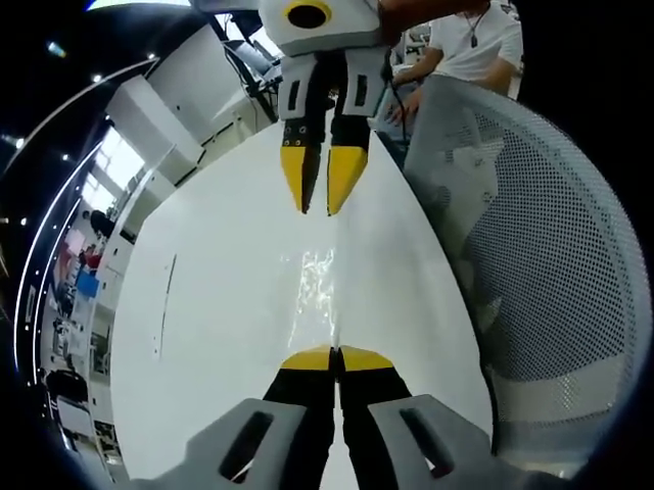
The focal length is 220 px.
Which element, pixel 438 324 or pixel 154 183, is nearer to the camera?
pixel 438 324

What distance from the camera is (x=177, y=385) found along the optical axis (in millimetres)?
276

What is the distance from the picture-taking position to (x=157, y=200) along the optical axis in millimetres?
2055

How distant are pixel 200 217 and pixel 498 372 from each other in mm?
688

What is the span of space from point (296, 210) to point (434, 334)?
285 millimetres

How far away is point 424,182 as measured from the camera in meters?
0.288

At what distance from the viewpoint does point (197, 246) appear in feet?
1.478

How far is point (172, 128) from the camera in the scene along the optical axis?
253.3 centimetres

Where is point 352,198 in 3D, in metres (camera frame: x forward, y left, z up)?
(0.334, -0.030, 0.075)

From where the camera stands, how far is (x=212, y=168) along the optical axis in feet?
2.246

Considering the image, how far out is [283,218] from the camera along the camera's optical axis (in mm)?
370

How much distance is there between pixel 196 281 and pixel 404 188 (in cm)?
43.1

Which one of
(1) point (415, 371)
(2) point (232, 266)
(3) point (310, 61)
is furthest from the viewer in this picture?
(2) point (232, 266)

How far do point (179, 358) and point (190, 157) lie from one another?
12.314 feet

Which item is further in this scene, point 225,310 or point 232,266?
point 232,266

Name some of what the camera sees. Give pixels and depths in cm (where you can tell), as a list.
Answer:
- clear plastic zip bag (319,282)
- seated person (464,45)
- white table (226,306): 32.2 cm

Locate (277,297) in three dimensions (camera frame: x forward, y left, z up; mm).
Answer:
(293, 77, -71)

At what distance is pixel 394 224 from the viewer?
0.923 ft
